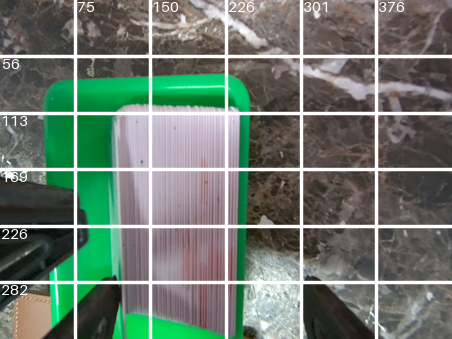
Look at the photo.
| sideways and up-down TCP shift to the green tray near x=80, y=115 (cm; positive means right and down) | -6.2, -5.3 |
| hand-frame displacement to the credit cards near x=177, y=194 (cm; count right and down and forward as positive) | -1.1, -3.4, 1.5 |
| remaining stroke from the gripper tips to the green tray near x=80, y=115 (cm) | 5.1 |
